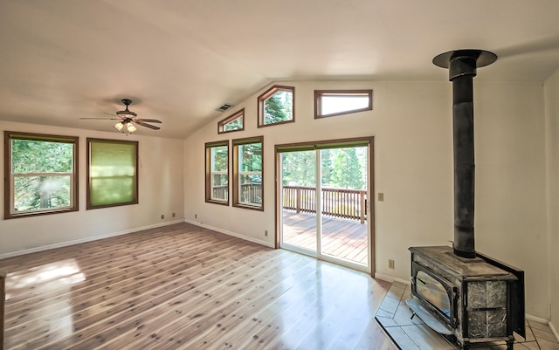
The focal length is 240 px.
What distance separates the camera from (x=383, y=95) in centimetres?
336

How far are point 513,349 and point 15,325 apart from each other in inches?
183

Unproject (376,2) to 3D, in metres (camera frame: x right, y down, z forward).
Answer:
(0.62, -1.12, 1.52)

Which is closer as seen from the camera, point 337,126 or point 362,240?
point 337,126

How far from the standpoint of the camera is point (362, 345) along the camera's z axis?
2.11 meters

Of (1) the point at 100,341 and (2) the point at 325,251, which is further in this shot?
(2) the point at 325,251

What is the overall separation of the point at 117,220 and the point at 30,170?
1.84 meters

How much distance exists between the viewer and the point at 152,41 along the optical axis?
113 inches

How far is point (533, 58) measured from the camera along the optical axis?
1.95 m

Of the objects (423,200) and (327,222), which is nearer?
(423,200)

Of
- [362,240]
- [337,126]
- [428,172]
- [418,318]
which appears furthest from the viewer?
[362,240]

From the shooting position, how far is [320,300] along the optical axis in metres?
2.83

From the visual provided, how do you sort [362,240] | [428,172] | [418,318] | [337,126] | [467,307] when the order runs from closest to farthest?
[467,307] → [418,318] → [428,172] → [337,126] → [362,240]

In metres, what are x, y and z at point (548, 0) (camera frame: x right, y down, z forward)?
(1.43, -0.93, 1.25)

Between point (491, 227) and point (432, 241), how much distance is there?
0.61m

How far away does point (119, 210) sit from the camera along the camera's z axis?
5625 millimetres

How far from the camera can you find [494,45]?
1.81 meters

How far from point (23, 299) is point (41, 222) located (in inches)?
94.5

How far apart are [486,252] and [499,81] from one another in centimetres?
192

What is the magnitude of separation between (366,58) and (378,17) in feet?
2.90

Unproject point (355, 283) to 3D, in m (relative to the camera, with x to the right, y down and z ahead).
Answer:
(1.06, 1.50, 3.26)

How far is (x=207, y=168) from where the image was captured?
6.22m

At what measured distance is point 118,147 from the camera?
5.64 meters
